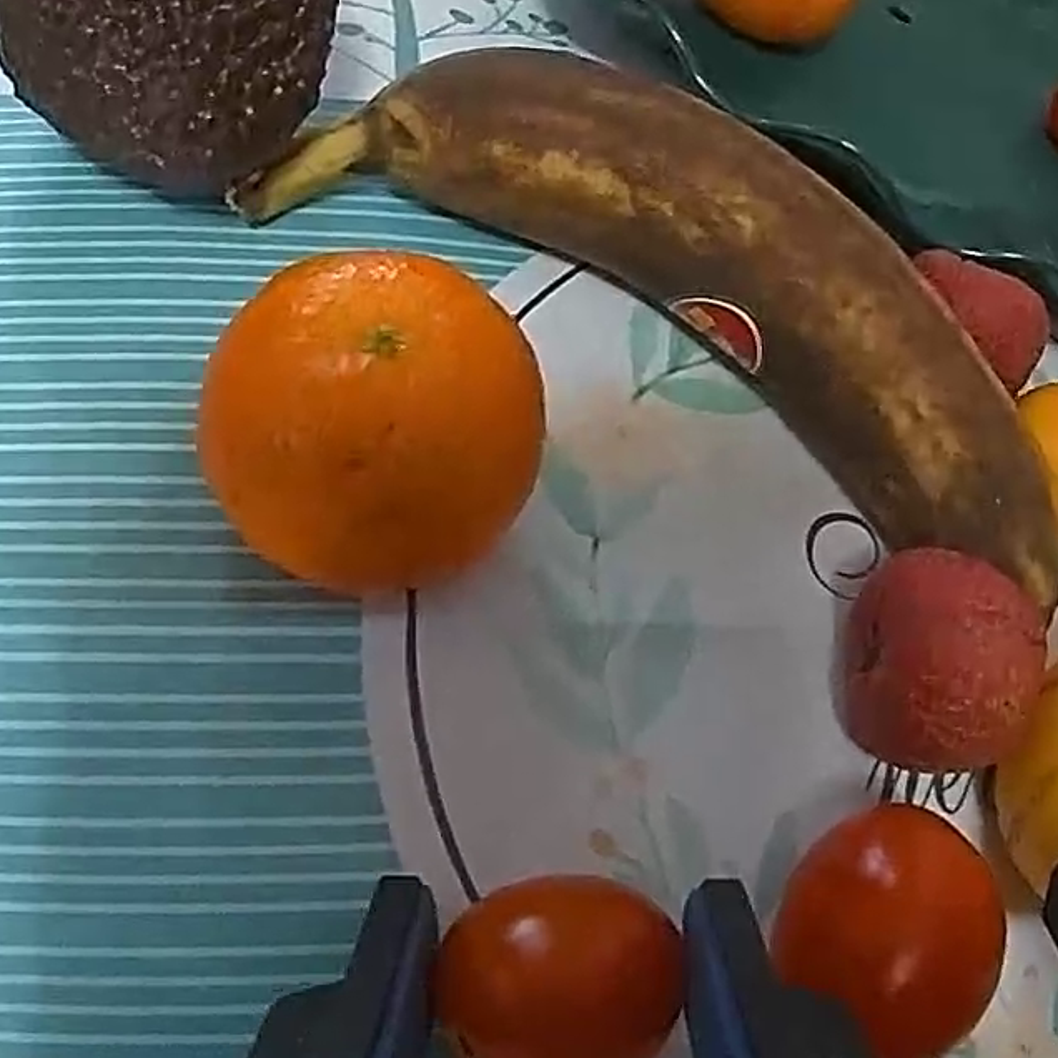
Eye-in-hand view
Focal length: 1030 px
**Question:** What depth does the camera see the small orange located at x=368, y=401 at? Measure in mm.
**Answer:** 115 millimetres

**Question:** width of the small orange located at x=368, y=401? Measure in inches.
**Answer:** 1.7 inches

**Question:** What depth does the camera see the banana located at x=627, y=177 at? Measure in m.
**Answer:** 0.151 metres

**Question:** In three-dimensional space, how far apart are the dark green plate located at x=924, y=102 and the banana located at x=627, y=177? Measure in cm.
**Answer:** 13.3 centimetres

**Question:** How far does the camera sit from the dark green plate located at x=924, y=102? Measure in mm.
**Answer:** 226 millimetres

